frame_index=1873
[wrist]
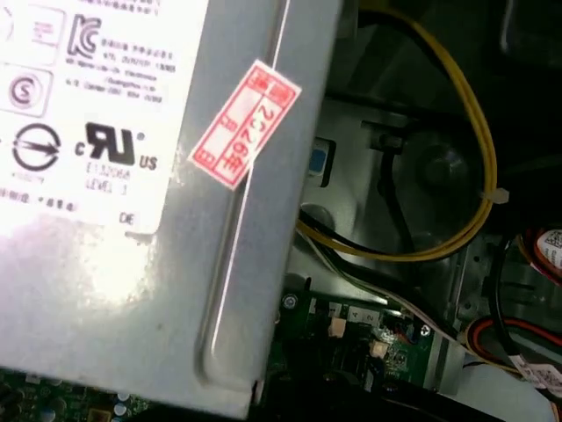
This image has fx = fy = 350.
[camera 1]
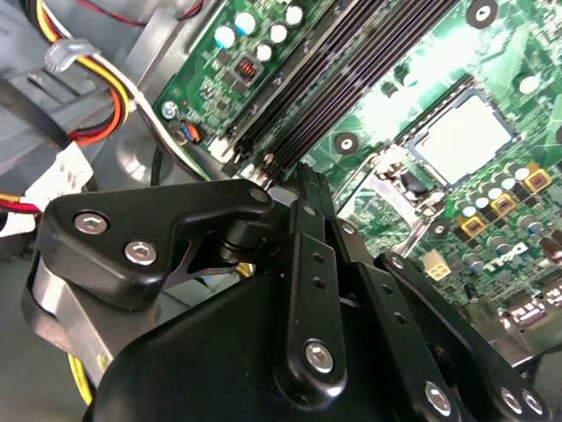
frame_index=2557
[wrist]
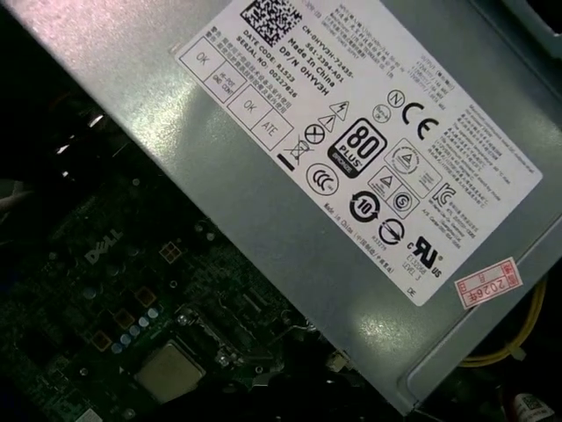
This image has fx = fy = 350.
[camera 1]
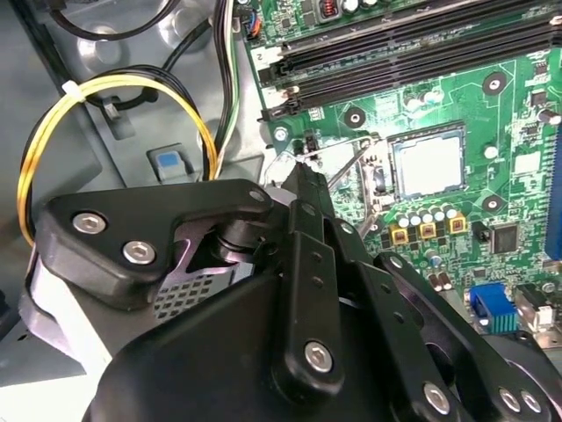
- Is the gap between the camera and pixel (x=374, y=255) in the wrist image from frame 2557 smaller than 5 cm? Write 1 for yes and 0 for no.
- 0
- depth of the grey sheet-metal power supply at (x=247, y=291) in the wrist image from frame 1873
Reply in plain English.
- Looks like 4.2 cm.
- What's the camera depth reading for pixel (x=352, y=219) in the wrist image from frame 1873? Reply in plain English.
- Roughly 19.6 cm from the viewpoint.
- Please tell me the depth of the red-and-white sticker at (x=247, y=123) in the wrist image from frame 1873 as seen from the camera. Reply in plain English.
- Depth: 4.2 cm.
